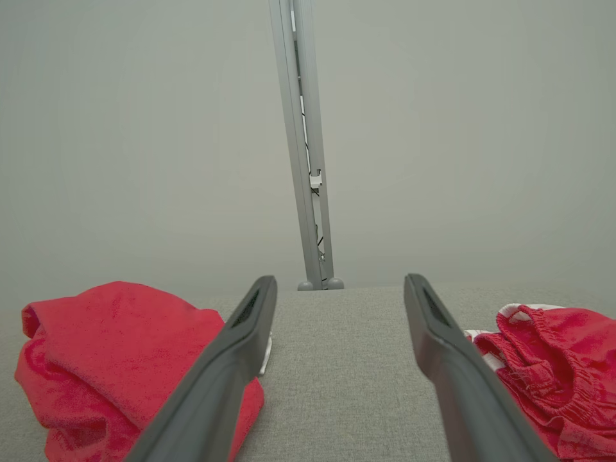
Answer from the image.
Q1. distance camera the red garment located at <119, 346>
A. 48 centimetres B. 194 centimetres C. 97 centimetres D. 24 centimetres
A1. D. 24 centimetres

Q2. distance camera pixel <563, 336>
A. 26 centimetres B. 13 centimetres C. 3 centimetres D. 7 centimetres
A2. A. 26 centimetres

Q3. distance camera pixel <36, 111>
A. 71 centimetres B. 105 centimetres
A3. A. 71 centimetres

Q4. distance camera pixel <171, 129>
A. 70 centimetres B. 100 centimetres
A4. A. 70 centimetres

Q5. distance camera pixel <3, 292>
A. 179 centimetres B. 88 centimetres C. 365 centimetres
A5. B. 88 centimetres

